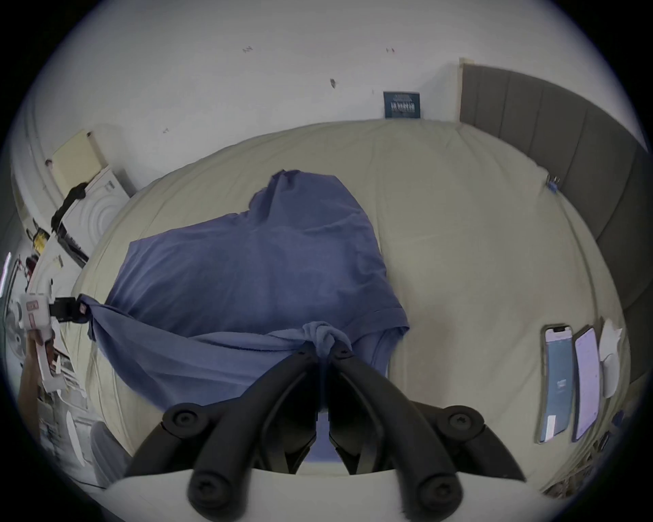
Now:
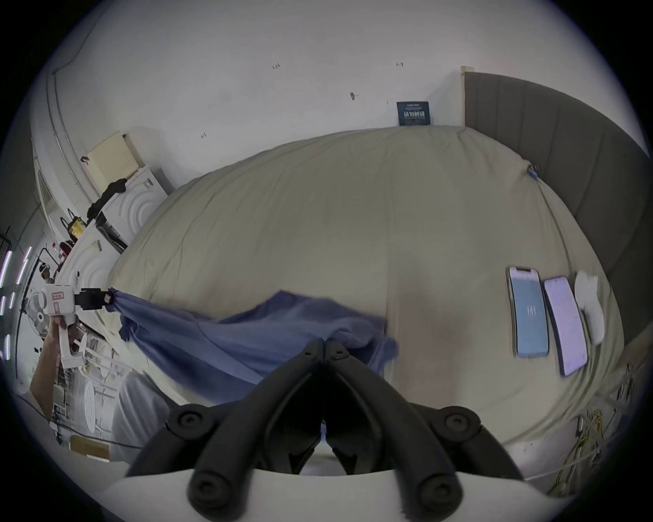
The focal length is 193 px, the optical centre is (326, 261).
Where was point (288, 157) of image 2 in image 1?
[249, 154]
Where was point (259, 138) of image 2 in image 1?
[223, 132]
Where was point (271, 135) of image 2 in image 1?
[237, 129]
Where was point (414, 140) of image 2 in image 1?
[407, 135]
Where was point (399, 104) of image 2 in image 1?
[386, 94]
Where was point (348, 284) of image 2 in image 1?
hidden
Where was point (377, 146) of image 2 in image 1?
[360, 141]
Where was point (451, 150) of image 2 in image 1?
[455, 150]
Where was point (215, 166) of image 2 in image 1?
[177, 165]
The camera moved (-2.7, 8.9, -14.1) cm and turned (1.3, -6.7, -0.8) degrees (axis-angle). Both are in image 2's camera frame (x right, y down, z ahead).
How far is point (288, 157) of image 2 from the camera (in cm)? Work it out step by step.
Match in image 1: (249, 154)
Lens distortion: too large to triangulate
Depth by eye: about 76.0 cm
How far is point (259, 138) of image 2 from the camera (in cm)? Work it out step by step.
Match in image 1: (223, 132)
Lens distortion: too large to triangulate
Depth by eye: about 101.1 cm
